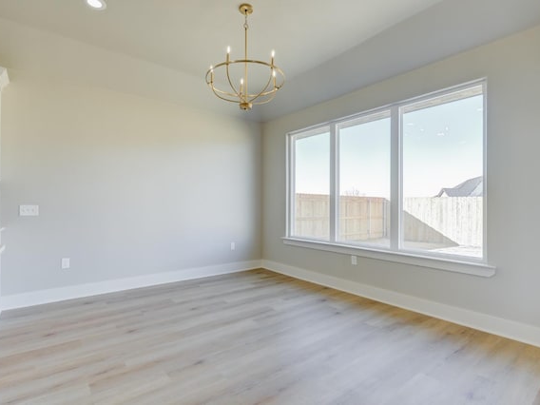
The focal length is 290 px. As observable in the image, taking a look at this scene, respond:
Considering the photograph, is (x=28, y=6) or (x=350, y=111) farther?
(x=350, y=111)

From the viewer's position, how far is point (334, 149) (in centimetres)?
436

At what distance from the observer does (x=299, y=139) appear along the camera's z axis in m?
4.99

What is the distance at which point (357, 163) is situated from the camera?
13.4ft

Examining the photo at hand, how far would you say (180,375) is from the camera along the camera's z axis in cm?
200

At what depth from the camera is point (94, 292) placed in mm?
3655

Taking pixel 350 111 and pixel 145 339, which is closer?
pixel 145 339

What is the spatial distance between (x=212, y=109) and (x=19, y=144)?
102 inches

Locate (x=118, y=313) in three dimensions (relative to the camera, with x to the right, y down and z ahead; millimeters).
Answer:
(-1647, 1200, 3074)

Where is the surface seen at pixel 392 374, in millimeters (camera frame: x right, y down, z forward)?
(857, 1208, 2064)

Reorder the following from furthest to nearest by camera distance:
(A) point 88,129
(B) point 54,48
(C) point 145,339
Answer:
(A) point 88,129, (B) point 54,48, (C) point 145,339

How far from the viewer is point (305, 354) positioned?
2.31 metres

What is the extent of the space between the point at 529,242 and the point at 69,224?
15.8 ft

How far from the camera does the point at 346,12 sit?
2.69 meters

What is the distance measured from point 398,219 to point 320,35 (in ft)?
7.39

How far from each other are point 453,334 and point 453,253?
2.66 ft

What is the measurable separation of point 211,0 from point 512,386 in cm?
368

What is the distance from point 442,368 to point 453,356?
10.2 inches

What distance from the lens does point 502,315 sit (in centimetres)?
269

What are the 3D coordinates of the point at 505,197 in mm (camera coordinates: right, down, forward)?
(2136, -48, 2702)

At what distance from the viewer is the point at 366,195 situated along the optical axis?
3.96 meters

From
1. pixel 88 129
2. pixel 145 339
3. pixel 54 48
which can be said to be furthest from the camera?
pixel 88 129

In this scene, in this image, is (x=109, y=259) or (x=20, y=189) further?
(x=109, y=259)
